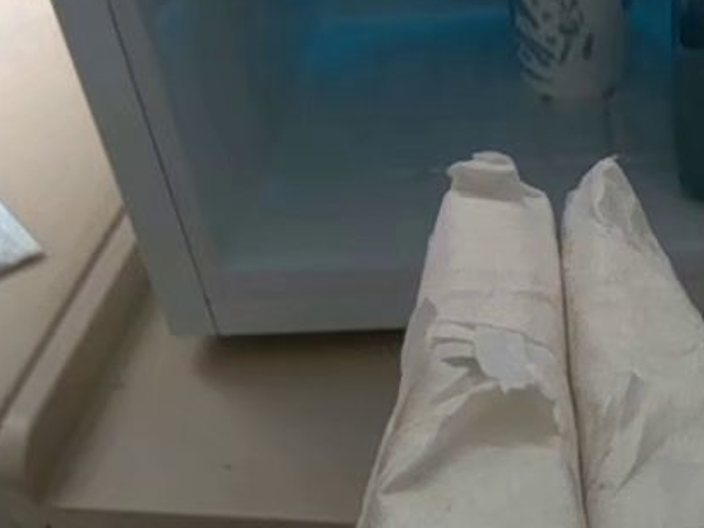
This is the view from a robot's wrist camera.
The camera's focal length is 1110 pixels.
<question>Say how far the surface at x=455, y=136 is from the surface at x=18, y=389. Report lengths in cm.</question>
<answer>23.0</answer>
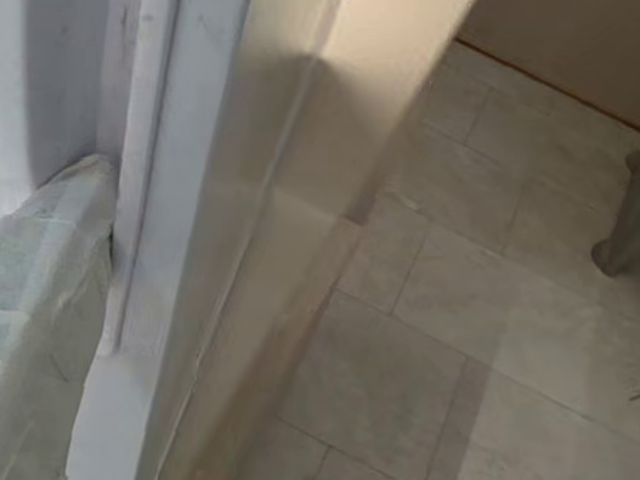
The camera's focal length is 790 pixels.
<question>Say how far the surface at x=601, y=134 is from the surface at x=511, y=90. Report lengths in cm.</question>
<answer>30.3</answer>
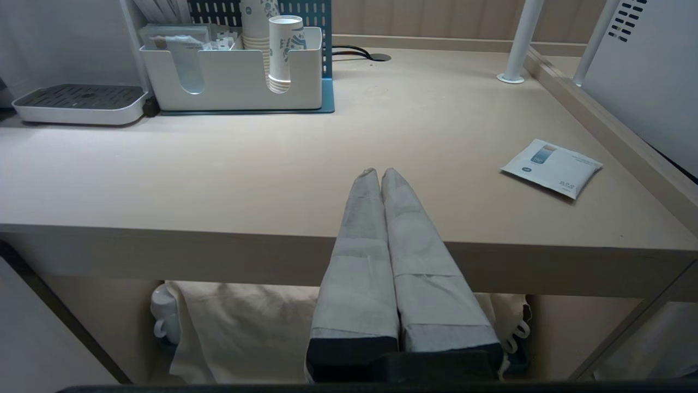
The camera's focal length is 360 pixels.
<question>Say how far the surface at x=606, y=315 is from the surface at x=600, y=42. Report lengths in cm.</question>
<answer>49.1</answer>
